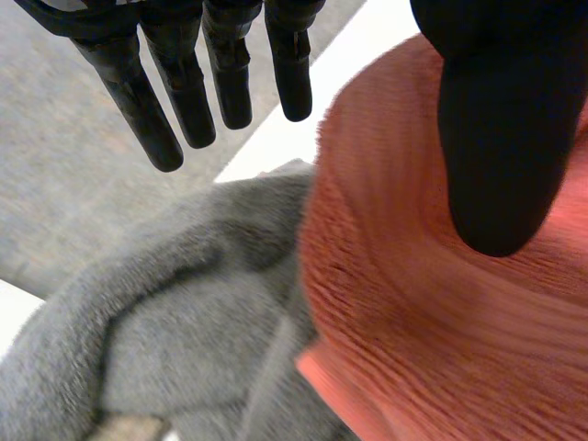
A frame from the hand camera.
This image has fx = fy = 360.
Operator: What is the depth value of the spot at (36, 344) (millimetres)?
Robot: 154 millimetres.
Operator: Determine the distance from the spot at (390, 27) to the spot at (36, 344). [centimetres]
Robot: 45.0 centimetres.
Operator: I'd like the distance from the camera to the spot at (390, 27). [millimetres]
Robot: 421 millimetres.
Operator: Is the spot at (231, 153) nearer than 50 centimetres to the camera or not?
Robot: No.
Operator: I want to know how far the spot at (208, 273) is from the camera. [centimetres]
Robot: 15.3 centimetres.
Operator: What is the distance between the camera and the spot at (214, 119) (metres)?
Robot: 0.576 metres.
